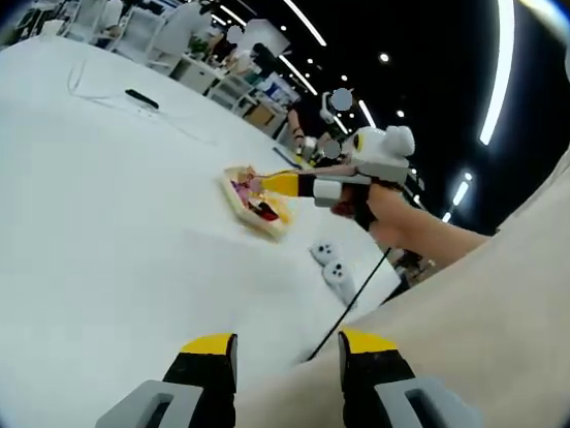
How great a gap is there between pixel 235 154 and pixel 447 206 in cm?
533.3

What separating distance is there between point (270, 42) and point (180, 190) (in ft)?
19.44

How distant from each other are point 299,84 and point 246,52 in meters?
2.26

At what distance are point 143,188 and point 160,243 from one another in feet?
0.33

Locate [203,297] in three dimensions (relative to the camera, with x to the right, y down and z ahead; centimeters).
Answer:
(-9.9, 10.0, 24.1)

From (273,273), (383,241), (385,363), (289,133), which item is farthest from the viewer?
(289,133)

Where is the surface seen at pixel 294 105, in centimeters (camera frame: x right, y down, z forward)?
(7.3, -80.1, 148.6)

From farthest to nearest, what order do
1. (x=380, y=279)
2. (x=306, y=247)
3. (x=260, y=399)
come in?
(x=380, y=279), (x=306, y=247), (x=260, y=399)

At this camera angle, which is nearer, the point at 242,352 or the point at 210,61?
the point at 242,352

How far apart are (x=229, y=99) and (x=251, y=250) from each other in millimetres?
2995

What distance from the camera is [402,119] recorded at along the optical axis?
156.16 inches

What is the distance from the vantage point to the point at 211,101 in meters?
0.99

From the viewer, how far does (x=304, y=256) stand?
524mm

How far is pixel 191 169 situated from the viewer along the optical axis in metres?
0.42

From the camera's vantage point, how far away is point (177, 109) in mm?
593

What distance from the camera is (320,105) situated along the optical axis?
1518 millimetres

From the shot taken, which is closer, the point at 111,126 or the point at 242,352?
the point at 242,352

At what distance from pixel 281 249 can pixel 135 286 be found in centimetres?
32.5

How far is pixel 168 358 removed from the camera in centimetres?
15.2

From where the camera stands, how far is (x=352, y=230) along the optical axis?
126.3cm

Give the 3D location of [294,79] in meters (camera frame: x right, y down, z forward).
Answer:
(0.257, -3.535, 4.956)

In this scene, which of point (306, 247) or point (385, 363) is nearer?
point (385, 363)

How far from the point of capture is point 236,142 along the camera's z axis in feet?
2.57
